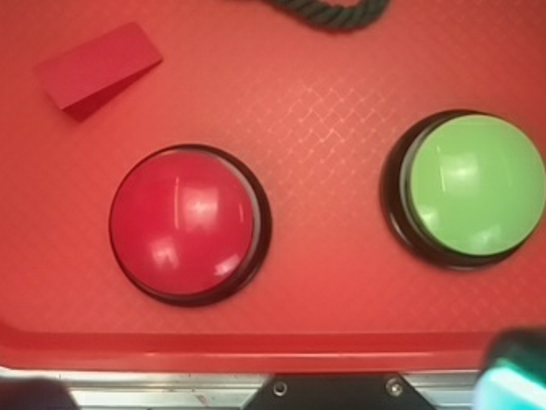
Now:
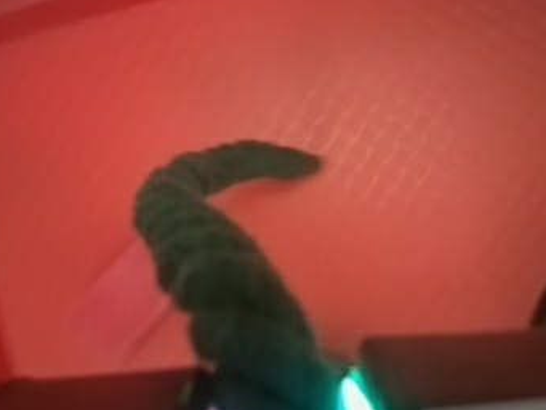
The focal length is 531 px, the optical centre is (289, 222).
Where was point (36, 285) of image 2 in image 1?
[23, 66]
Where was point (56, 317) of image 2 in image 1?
[32, 94]
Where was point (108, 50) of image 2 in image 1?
out of view
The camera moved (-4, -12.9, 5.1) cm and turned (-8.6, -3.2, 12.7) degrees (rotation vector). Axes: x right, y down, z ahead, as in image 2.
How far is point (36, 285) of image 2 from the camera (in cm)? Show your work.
Match in image 1: (23, 66)
Lens distortion: too large to triangulate
Estimated depth ≈ 24.2 cm
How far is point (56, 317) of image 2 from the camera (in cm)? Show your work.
Match in image 1: (32, 94)
Lens distortion: too large to triangulate
Estimated depth ≈ 24.2 cm
